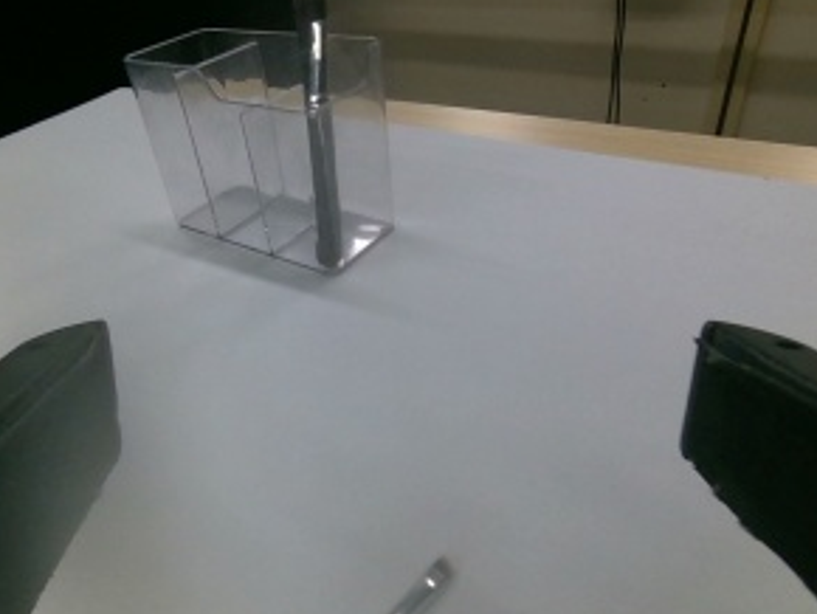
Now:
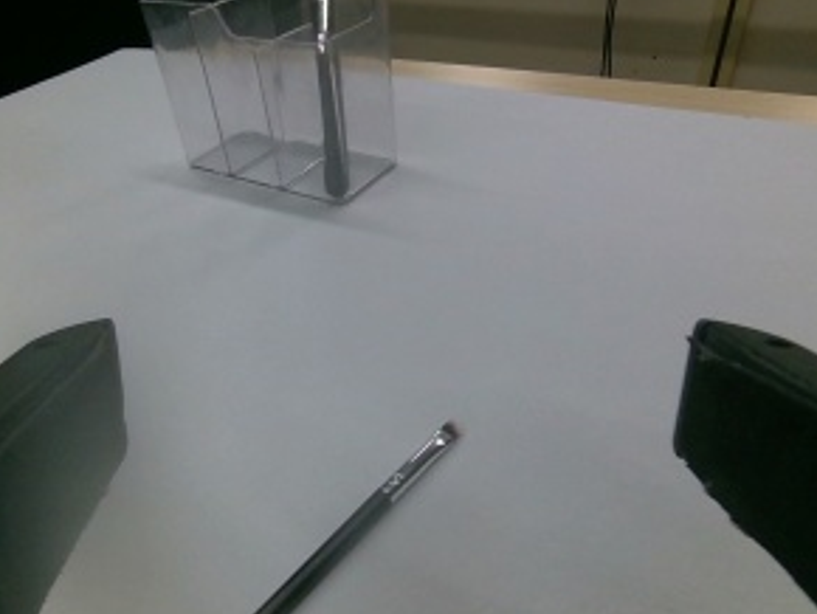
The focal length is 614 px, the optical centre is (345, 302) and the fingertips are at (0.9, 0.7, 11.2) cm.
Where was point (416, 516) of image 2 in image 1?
out of view
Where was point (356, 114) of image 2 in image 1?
[349, 179]
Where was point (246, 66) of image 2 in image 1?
[233, 128]
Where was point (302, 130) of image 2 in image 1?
[294, 187]
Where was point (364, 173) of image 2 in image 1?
[359, 239]
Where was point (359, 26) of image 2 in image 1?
[352, 92]
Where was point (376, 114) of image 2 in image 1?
[371, 179]
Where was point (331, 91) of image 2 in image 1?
[322, 157]
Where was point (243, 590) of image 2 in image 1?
out of view
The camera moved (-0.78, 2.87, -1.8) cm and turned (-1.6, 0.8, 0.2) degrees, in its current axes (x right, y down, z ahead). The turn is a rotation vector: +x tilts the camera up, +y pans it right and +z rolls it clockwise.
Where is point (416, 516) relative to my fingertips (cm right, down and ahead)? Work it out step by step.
Match in image 1: out of view, so can't triangulate
Estimated depth ≈ 17.7 cm
Right of the camera = (x - centre x) × depth / focal length = (416 - 345) × 17.7 / 614 = 2.0 cm
Down from the camera = (y - centre y) × depth / focal length = (516 - 302) × 17.7 / 614 = 6.2 cm
Offset = (right, down, depth) - fingertips = (2.0, 6.2, 17.7) - (0.9, 0.7, 11.2) = (1.1, 5.5, 6.5) cm
Between the fingers? no
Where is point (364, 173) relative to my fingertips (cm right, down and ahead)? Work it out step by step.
Match in image 1: (359, 239)
Lens distortion: small
Corrected for the turn = (359, 239) rotated by (1.6, -0.8, -0.2) degrees = (350, 222)
Disparity in y = 222 - 173 = 49 px
Pixels from centre = 222 - 302 = -80 px
Depth = (focal length × move down - pixels from centre × move ahead) / disparity = (614 × 2.87 - (-80) × (-1.8)) / 49 = (1762.18 - 144) / 49 = 1618.18 / 49 = 33.0 cm
Right of the camera = (x - centre x) × depth / focal length = (364 - 345) × 33.0 / 614 = 1.0 cm
Down from the camera = (y - centre y) × depth / focal length = (173 - 302) × 33.0 / 614 = -6.9 cm
Offset = (right, down, depth) - fingertips = (1.0, -6.9, 33.0) - (0.9, 0.7, 11.2) = (0.1, -7.6, 21.8) cm
Between the fingers? no
